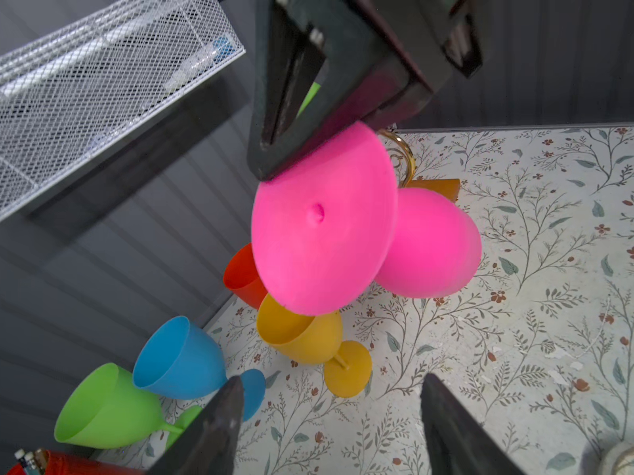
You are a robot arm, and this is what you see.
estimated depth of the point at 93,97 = 13 in
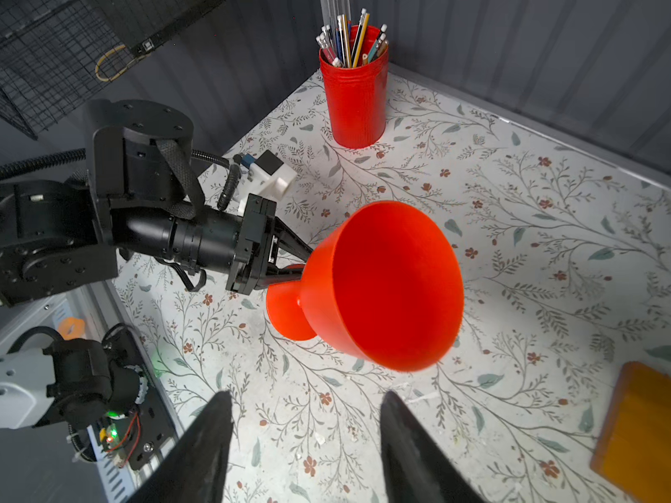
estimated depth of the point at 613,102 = 18 in
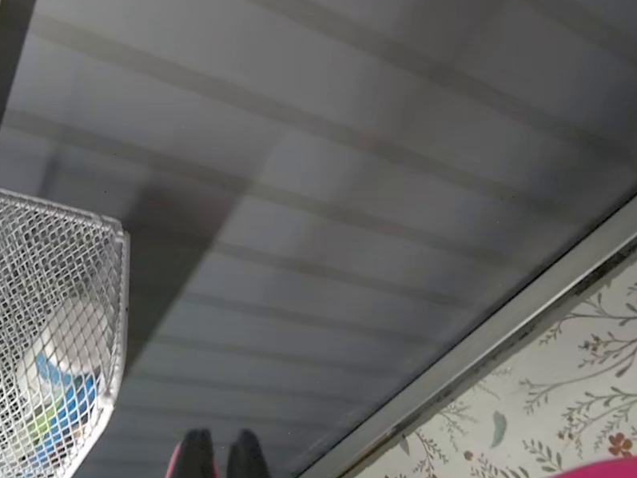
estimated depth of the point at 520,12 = 12 in
